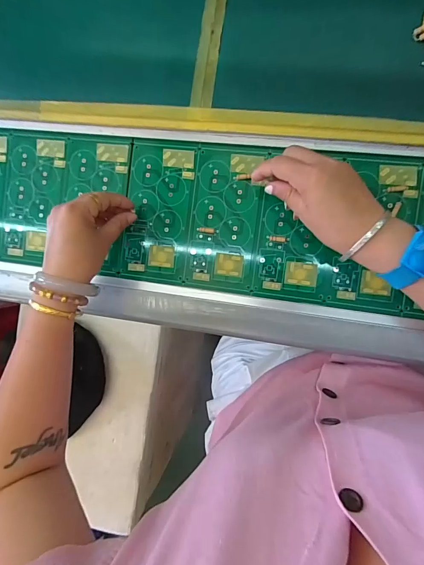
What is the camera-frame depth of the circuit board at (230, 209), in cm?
38.6
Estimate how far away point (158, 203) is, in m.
0.397
